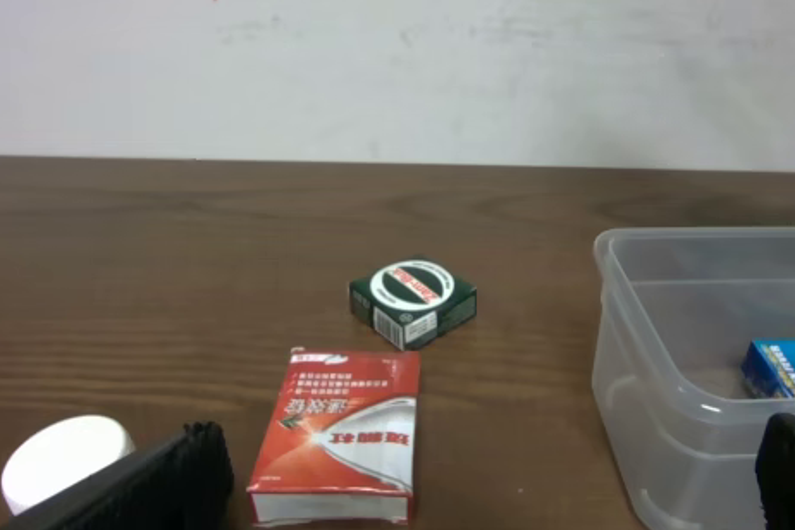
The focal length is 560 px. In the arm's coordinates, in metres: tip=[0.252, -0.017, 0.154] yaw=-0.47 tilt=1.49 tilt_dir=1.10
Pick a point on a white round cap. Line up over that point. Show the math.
White round cap: at (85, 443)
Spot straight below the gripper: below the picture
Error right in the picture ≈ -0.114 m
Error up in the picture ≈ 0.046 m
Picture right, in the arm's axes = (cos(yaw), sin(yaw)) = (cos(-0.47), sin(-0.47)) = (0.892, -0.453)
Picture up, in the arm's axes = (-sin(yaw), cos(yaw)) = (0.453, 0.892)
Move = error right * picture right + error up * picture up = -0.114 * (0.892, -0.453) + 0.046 * (0.453, 0.892) = (-0.081, 0.093) m
Goal = tip + move = (0.252, -0.017) + (-0.081, 0.093) = (0.171, 0.076) m
Length of the move = sqrt((-0.081)^2 + 0.093^2) = 0.123 m
Already lined up (within 0.02 m)? 0.123 >= 0.02, so no
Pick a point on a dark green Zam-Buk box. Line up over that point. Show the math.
Dark green Zam-Buk box: at (413, 300)
Spot straight below the gripper: below the picture
Error right in the picture ≈ -0.036 m
Error up in the picture ≈ 0.230 m
Picture right, in the arm's axes = (cos(yaw), sin(yaw)) = (cos(-0.47), sin(-0.47)) = (0.892, -0.453)
Picture up, in the arm's axes = (-sin(yaw), cos(yaw)) = (0.453, 0.892)
Move = error right * picture right + error up * picture up = -0.036 * (0.892, -0.453) + 0.230 * (0.453, 0.892) = (0.072, 0.221) m
Goal = tip + move = (0.252, -0.017) + (0.072, 0.221) = (0.324, 0.204) m
Length of the move = sqrt(0.072^2 + 0.221^2) = 0.232 m
Already lined up (within 0.02 m)? 0.232 >= 0.02, so no
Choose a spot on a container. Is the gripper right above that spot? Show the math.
Container: at (708, 288)
Spot straight below the gripper: below the picture
Error right in the picture ≈ 0.140 m
Error up in the picture ≈ 0.209 m
Picture right, in the arm's axes = (cos(yaw), sin(yaw)) = (cos(-0.47), sin(-0.47)) = (0.892, -0.453)
Picture up, in the arm's axes = (-sin(yaw), cos(yaw)) = (0.453, 0.892)
Move = error right * picture right + error up * picture up = 0.140 * (0.892, -0.453) + 0.209 * (0.453, 0.892) = (0.220, 0.123) m
Goal = tip + move = (0.252, -0.017) + (0.220, 0.123) = (0.472, 0.106) m
Length of the move = sqrt(0.220^2 + 0.123^2) = 0.252 m
Lined up (within 0.02 m)? 0.252 >= 0.02, so no
